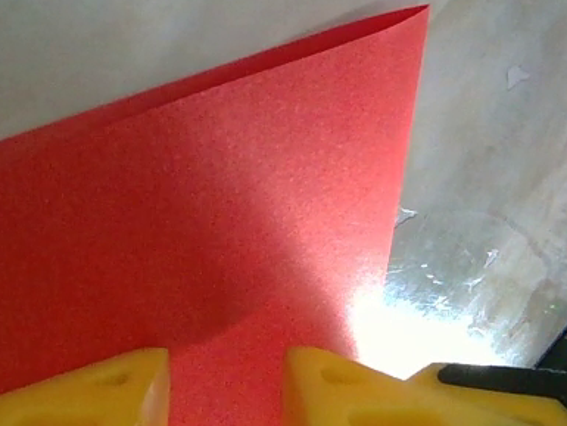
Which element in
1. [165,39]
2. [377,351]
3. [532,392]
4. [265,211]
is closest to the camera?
[165,39]

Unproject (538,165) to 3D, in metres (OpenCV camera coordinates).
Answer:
(0.085, -0.016, 0.203)

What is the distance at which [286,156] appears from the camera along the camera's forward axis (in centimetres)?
9.3

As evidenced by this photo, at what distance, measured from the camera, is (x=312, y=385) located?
7.9 centimetres

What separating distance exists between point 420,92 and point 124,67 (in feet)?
0.24

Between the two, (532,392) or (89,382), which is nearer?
(89,382)

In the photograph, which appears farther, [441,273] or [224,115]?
[441,273]

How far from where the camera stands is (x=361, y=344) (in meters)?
0.15

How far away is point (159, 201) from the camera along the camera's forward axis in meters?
0.08

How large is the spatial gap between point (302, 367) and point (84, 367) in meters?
0.03

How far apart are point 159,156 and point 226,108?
0.01 m

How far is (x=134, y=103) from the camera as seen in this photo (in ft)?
0.22

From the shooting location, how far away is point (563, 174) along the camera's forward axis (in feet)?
0.76

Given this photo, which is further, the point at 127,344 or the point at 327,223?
the point at 327,223

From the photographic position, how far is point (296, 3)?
0.267 ft

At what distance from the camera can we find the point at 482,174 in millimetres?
167

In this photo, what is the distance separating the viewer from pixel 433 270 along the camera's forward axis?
0.560ft

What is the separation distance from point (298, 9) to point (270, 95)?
1.3 cm

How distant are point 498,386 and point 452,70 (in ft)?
0.24

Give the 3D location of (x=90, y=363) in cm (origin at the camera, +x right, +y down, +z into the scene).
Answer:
(-2.7, 2.1, 8.1)

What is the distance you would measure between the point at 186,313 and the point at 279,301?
24mm

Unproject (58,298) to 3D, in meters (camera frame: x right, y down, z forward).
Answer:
(-0.028, 0.011, 0.071)

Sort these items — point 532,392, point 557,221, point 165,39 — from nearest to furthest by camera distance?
point 165,39 → point 532,392 → point 557,221
